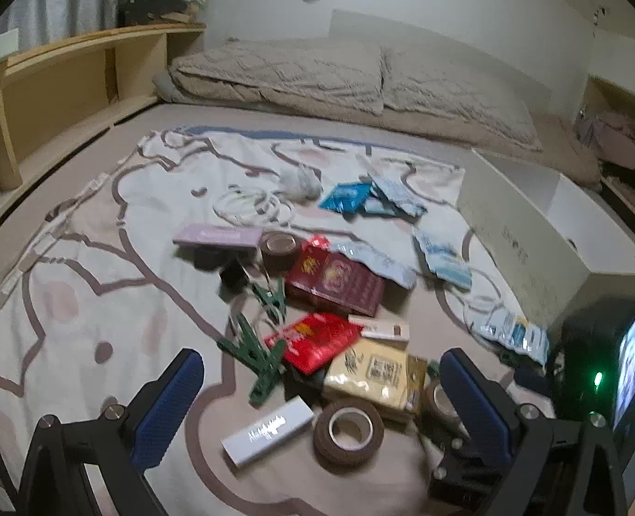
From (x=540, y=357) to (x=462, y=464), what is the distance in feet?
0.574

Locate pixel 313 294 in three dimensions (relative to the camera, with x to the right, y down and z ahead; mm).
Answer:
(-4, 32, 252)

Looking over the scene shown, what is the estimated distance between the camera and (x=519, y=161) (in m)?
0.414

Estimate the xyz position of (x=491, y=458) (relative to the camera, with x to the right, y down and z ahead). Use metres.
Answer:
(0.053, 0.060, 0.057)

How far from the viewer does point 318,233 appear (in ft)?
1.173

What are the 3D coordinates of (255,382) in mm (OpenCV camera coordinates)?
(-46, 91, 191)

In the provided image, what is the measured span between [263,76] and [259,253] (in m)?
0.741

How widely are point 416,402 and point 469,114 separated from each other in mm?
991

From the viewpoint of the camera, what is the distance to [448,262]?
30.8cm

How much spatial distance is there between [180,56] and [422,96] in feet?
3.569

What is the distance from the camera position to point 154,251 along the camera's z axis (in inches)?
11.48

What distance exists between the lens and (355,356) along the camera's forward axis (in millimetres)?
203

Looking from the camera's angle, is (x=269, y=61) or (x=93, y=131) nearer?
(x=93, y=131)

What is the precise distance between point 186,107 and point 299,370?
0.910 metres

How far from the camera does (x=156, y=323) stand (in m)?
0.221

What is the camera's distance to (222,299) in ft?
0.859

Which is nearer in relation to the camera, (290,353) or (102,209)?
(290,353)

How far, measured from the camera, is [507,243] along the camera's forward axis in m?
0.330

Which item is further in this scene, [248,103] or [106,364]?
[248,103]

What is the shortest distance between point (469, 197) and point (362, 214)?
0.201m

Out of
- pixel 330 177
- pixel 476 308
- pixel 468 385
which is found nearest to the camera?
pixel 468 385

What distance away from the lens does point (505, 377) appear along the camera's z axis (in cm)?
21.9

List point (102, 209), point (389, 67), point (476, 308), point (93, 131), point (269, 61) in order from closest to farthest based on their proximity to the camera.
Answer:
point (476, 308), point (102, 209), point (93, 131), point (269, 61), point (389, 67)
